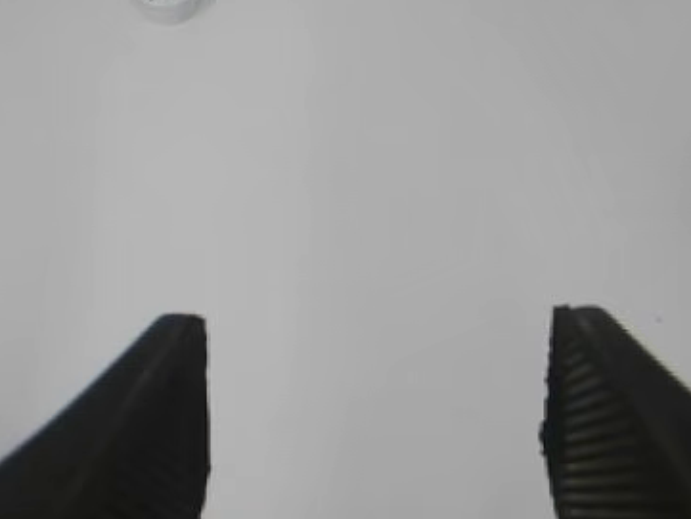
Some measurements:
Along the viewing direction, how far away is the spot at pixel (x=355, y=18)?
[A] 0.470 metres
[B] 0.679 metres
[A]
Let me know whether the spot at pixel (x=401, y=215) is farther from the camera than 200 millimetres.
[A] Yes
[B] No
[A]
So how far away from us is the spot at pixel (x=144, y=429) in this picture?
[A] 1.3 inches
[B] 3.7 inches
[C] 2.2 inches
[B]
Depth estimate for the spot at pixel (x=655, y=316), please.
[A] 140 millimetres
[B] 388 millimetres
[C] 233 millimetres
[B]
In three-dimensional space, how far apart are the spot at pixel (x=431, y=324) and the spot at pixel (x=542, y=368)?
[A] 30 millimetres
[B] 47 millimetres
[B]
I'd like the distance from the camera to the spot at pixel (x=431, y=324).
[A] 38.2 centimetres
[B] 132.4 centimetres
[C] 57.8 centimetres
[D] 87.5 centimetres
[A]
